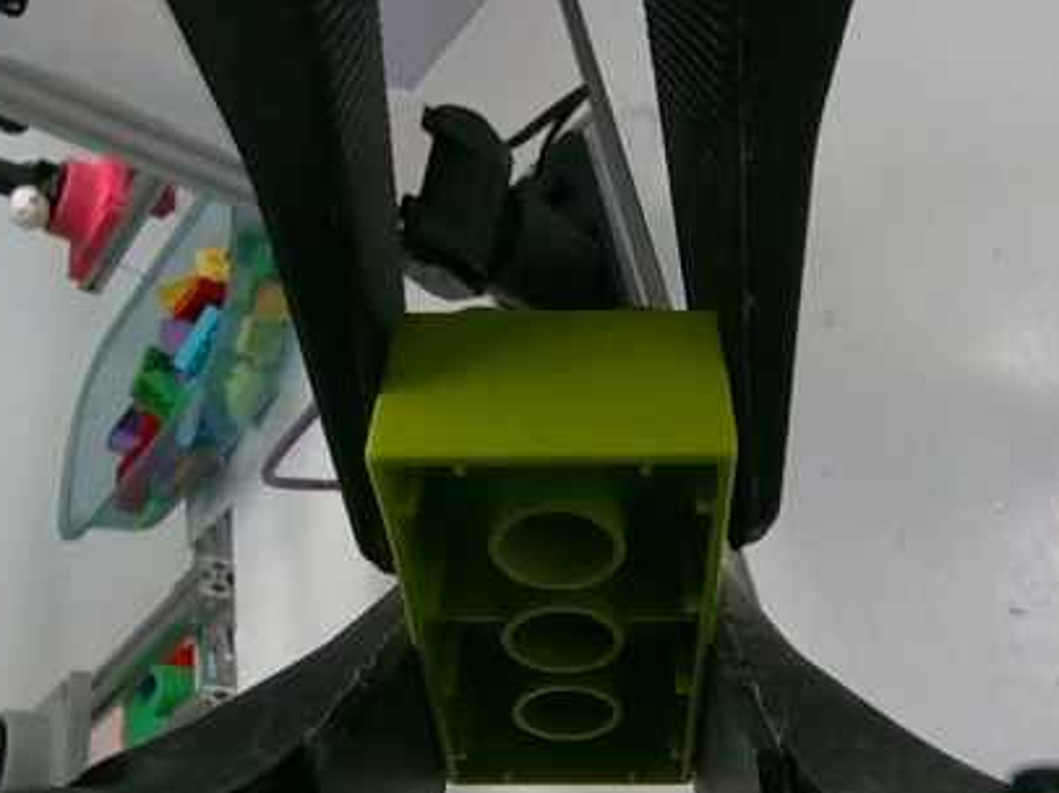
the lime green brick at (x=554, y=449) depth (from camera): 9.0 centimetres
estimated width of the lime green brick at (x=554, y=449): 3.2 centimetres
